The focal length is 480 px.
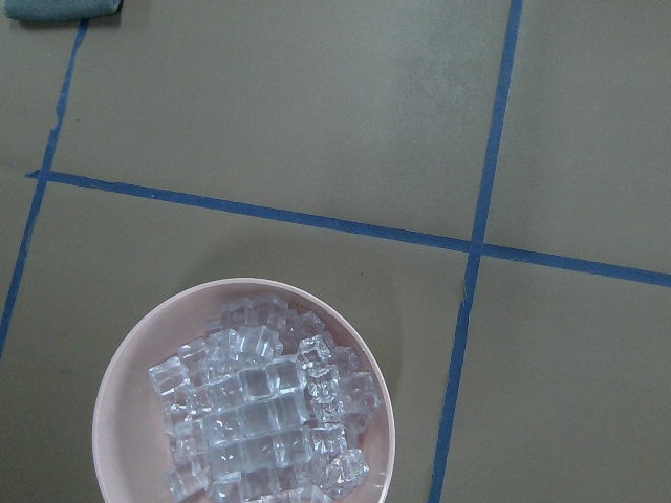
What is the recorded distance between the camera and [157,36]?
0.463 metres

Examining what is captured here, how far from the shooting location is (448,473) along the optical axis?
38.5 centimetres

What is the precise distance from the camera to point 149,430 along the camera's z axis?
37.0cm

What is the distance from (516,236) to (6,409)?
0.475 meters

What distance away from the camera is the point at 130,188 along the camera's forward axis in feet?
1.469

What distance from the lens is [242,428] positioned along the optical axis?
1.154 ft

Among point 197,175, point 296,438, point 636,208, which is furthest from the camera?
point 197,175

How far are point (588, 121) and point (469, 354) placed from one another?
0.719 feet

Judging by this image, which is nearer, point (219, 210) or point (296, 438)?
point (296, 438)

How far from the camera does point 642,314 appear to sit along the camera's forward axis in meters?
0.382

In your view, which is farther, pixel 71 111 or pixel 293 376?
pixel 71 111

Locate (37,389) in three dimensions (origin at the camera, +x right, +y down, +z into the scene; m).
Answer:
(-0.270, 0.126, 0.436)

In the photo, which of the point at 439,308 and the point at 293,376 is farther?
the point at 439,308

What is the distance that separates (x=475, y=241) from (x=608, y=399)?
0.523 feet

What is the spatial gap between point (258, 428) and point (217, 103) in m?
0.287

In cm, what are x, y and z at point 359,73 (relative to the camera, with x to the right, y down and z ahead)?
(2.0, -15.8, 43.4)

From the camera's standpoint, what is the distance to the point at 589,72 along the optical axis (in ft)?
1.344

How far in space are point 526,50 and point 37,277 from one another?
19.09 inches

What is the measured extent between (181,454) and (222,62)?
34.1 cm

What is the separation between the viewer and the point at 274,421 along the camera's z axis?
13.72 inches

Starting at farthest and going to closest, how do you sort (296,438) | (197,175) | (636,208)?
(197,175) → (636,208) → (296,438)

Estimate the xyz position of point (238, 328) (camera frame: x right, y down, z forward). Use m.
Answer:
(-0.072, 0.058, 0.357)

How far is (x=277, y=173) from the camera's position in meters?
0.432
